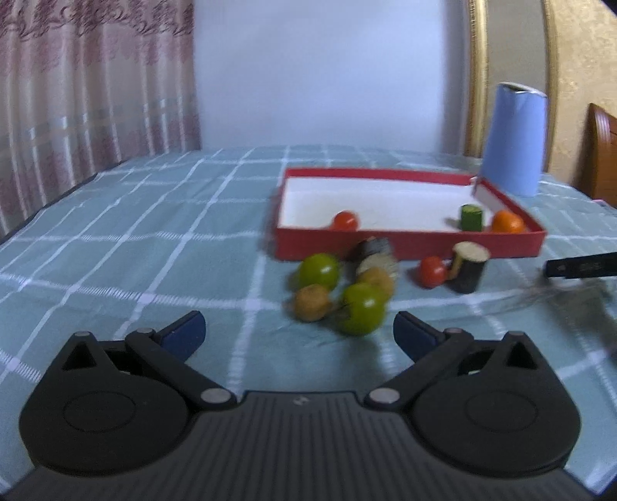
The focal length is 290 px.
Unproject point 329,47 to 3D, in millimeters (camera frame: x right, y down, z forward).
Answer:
(120, -797, 973)

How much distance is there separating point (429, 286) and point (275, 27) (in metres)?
1.236

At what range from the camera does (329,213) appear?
1.139 feet

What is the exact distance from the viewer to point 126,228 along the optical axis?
322 millimetres

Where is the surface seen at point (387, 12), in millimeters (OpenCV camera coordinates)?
(350, -922, 830)

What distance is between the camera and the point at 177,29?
3.311ft

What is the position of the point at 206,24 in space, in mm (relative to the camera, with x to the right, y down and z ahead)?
(-440, -1035, 1013)

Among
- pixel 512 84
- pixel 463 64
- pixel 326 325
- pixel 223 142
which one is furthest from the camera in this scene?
pixel 223 142

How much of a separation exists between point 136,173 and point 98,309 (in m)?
0.458

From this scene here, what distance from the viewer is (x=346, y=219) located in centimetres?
28.5

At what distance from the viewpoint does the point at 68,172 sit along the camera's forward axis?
2.318 feet

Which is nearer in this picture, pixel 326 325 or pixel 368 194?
pixel 326 325

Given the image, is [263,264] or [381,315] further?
[263,264]

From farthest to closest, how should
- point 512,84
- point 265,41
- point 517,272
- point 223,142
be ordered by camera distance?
point 223,142 > point 265,41 > point 512,84 > point 517,272

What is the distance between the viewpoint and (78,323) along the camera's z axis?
0.172m

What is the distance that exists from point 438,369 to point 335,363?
100 millimetres

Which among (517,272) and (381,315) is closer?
(381,315)

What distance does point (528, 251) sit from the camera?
10.05 inches

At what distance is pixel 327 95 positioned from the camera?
1079 millimetres

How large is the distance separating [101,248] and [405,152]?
2.321ft

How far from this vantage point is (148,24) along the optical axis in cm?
85.3

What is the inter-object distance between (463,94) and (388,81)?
312 mm

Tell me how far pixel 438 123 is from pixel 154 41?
50.00 inches
